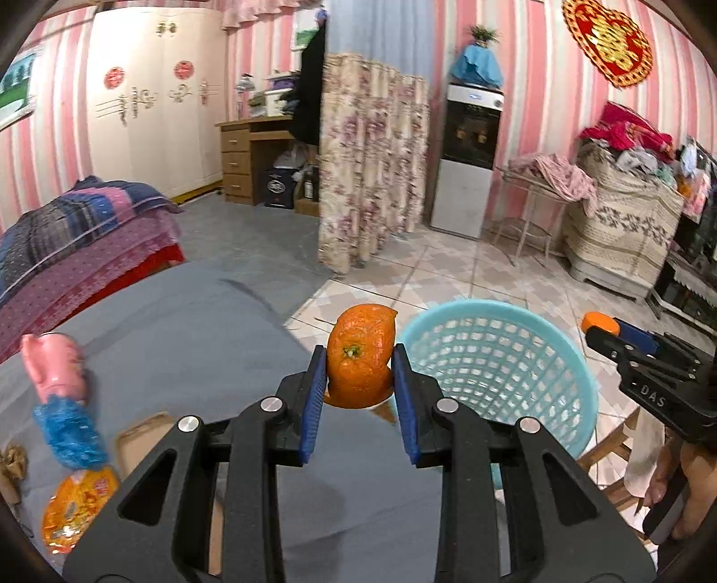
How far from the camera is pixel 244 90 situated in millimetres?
1807

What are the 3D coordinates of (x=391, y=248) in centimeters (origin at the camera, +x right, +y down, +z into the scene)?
(18.7, -20.8, 155.8)

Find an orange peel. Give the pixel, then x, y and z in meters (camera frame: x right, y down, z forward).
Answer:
(361,361), at (0.001, 0.028, 0.101)

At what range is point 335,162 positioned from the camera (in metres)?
0.952

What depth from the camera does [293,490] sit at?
0.520 ft

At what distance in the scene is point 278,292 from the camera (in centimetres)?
117.6

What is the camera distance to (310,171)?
6.123 feet

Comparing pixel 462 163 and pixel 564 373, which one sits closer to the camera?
pixel 564 373

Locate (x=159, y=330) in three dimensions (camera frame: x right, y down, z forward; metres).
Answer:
(-0.241, 0.054, 0.270)

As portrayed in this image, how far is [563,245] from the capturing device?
1619mm

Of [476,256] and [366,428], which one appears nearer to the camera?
[366,428]

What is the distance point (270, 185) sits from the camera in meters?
2.031

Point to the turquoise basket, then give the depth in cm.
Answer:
[498,359], 37.0 cm

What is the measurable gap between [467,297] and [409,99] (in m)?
1.020

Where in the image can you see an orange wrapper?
[76,507]

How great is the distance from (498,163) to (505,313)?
178.3 centimetres

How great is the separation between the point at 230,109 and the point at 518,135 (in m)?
2.756

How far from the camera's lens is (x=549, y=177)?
3.626 ft

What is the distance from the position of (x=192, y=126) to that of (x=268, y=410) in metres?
3.003

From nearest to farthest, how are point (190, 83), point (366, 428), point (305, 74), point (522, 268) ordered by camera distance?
point (366, 428), point (305, 74), point (522, 268), point (190, 83)

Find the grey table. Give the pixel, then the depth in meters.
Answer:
(179,341), 0.263 meters
